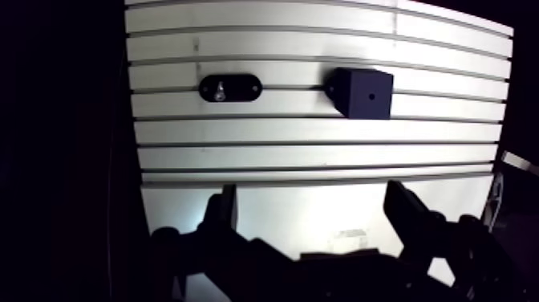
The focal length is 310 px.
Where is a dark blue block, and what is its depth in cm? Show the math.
Pixel: (366, 91)
Edges: (355, 119), (359, 68)
Size in the image = sqrt((359 - 355)^2 + (119 - 68)^2) = 51 px
Real size: about 7.9 cm
Distance = focal length * real size / size in the image = 310 * 7.9 / 51 = 48.0 cm
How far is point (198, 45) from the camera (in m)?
0.479
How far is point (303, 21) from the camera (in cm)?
47.1
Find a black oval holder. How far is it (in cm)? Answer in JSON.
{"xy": [231, 87], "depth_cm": 49.2}
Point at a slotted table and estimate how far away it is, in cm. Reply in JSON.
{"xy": [321, 157], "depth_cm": 56.1}
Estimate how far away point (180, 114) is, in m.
0.520
